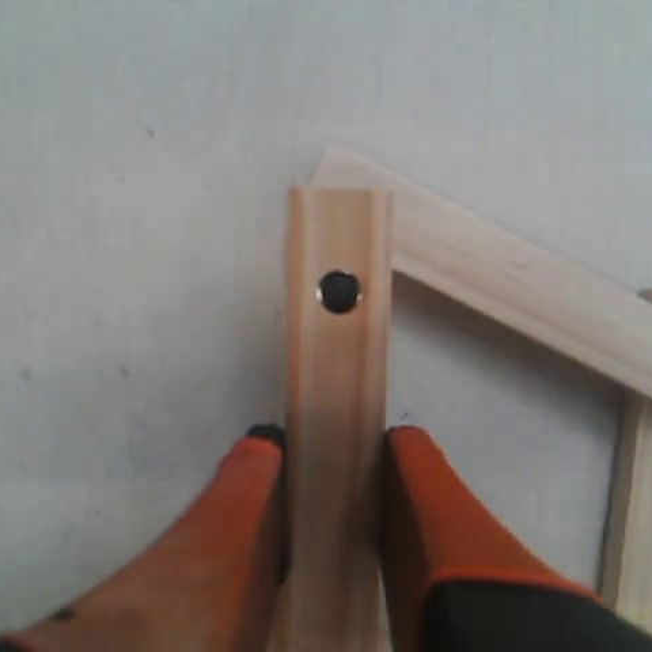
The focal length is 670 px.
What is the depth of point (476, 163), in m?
0.146
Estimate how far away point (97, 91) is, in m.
0.132
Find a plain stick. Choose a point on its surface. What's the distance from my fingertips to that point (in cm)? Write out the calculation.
Where the fingertips would meet: pixel (337, 475), depth ~ 12.0 cm
Plain stick: pixel (545, 306), depth ~ 14.4 cm
Ahead = object depth - fingertip depth = 14.4 - 12.0 = 2.4 cm
Right of the fingertips ~ 4.4 cm
Down from the fingertips ~ -3.0 cm
Straight-line distance = sqrt(ahead**2 + right**2 + down**2) = sqrt(2.4**2 + 4.4**2 + (-3.0)**2) = 5.8 cm
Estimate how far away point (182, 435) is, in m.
0.140
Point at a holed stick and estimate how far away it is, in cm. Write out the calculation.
Pixel: (337, 379)
Opposite edges: (285, 418), (385, 420)
Apparent size = sqrt((385 - 285)**2 + (420 - 418)**2) = 100 px
Physical size ~ 1.5 cm
Distance from the camera = focal length * physical size / apparent size = 670 * 1.5 / 100 = 10.1 cm
